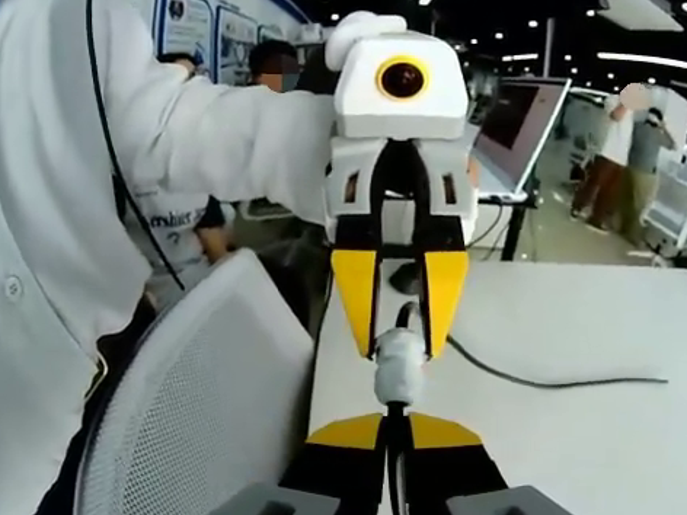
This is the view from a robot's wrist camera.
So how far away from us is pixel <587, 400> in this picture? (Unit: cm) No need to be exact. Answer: Around 28 centimeters.
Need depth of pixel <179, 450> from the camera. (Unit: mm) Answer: Pixel <179, 450> sits about 186 millimeters away.
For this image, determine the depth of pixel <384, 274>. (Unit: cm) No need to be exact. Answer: Around 54 centimeters.
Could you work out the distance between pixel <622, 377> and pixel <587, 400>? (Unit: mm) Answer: They're about 97 millimeters apart.
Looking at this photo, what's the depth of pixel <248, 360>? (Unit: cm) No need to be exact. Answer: About 30 centimeters.
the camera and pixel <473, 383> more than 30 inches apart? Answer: no
